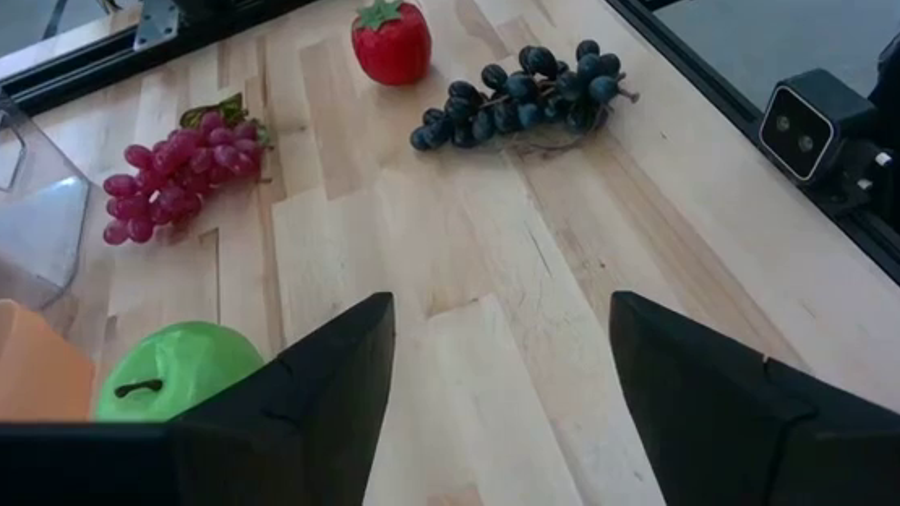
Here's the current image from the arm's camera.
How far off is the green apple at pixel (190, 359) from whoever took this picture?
It's about 25.2 cm away.

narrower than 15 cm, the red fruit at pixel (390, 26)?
yes

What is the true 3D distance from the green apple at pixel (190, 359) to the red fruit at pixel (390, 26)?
That's roughly 27.5 cm.

